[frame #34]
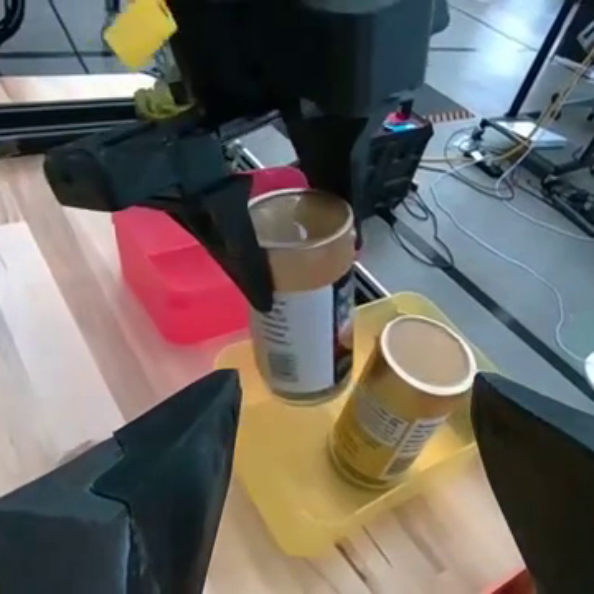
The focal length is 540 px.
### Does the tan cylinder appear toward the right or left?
Right.

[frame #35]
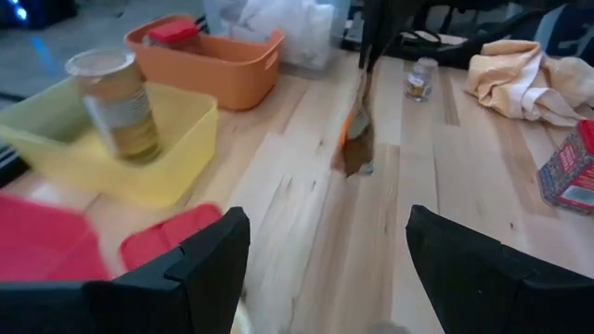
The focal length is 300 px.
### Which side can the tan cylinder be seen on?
Left.

